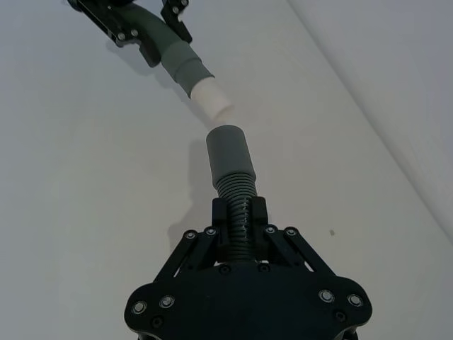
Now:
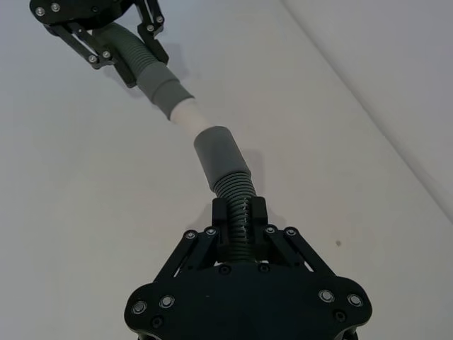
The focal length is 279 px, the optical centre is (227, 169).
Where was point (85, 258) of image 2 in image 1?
[83, 243]
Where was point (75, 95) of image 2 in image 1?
[75, 69]
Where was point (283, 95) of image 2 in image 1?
[288, 87]
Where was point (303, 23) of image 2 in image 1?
[310, 16]
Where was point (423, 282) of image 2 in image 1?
[411, 279]
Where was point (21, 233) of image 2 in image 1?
[13, 213]
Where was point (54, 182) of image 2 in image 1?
[51, 160]
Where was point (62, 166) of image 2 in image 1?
[60, 144]
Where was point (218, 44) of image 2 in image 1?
[225, 29]
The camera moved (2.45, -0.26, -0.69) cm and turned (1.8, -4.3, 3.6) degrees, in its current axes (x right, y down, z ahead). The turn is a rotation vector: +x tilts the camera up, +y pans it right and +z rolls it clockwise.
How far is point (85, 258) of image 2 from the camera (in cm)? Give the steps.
In image 1: (83, 243)
Lens distortion: small
Corrected for the turn = (83, 243) rotated by (-1.8, 4.3, -3.6) degrees = (112, 258)
Parallax in x = 112 − 85 = 27 px
Pixels from centre = 112 − 227 = -115 px
Depth = (focal length × move right − pixels from centre × move ahead) / parallax = (279 × 2.45 − (-115) × (-0.69)) / 27 = (683.55 − 79.35) / 27 = 604.2 / 27 = 22.4 cm
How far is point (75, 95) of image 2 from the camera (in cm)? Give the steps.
In image 1: (75, 69)
Lens distortion: small
Corrected for the turn = (75, 69) rotated by (-1.8, 4.3, -3.6) degrees = (97, 91)
Parallax in x = 97 − 75 = 22 px
Pixels from centre = 97 − 227 = -130 px
Depth = (focal length × move right − pixels from centre × move ahead) / parallax = (279 × 2.45 − (-130) × (-0.69)) / 22 = (683.55 − 89.7) / 22 = 593.85 / 22 = 27.0 cm
